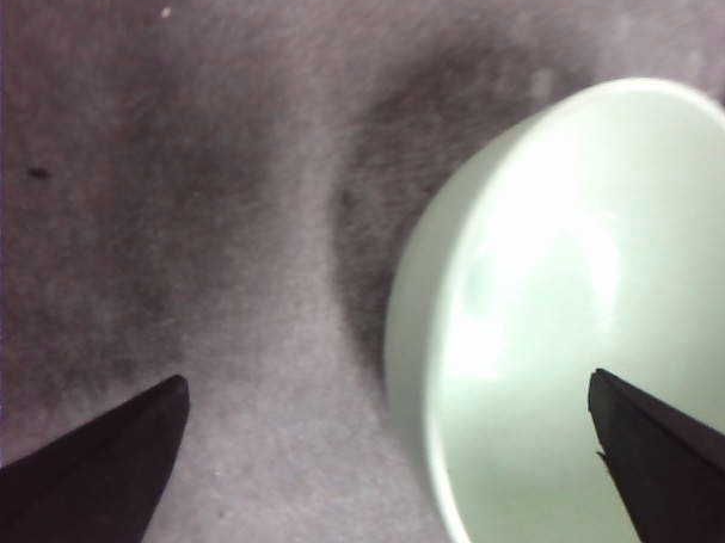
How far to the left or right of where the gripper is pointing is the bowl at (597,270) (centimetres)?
7.0cm to the right

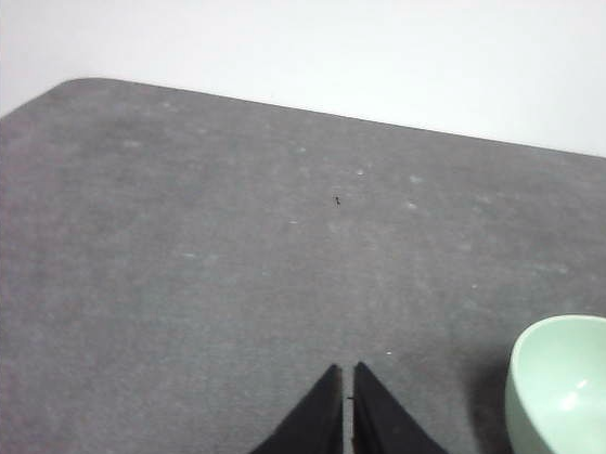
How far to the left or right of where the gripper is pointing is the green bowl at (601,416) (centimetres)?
14.2cm to the right

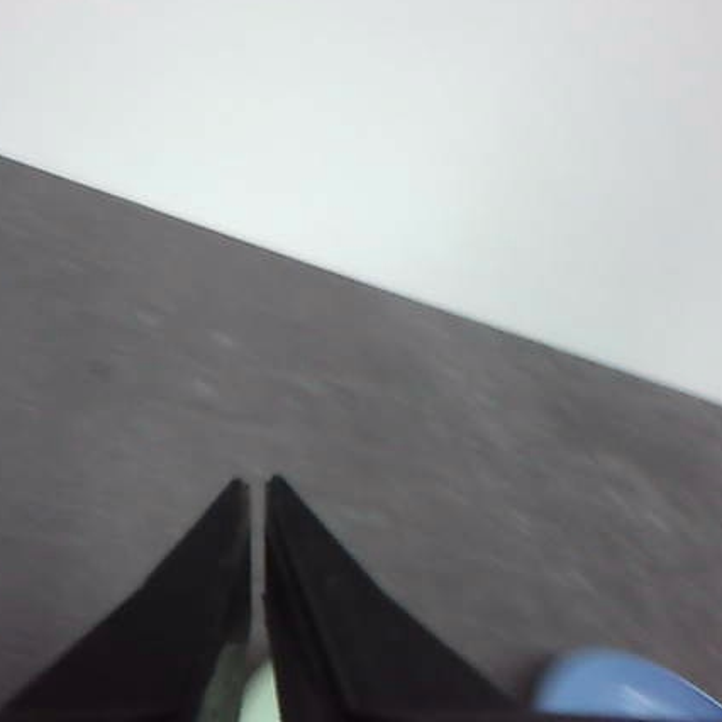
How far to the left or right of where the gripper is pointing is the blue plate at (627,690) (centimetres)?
21.9cm to the right

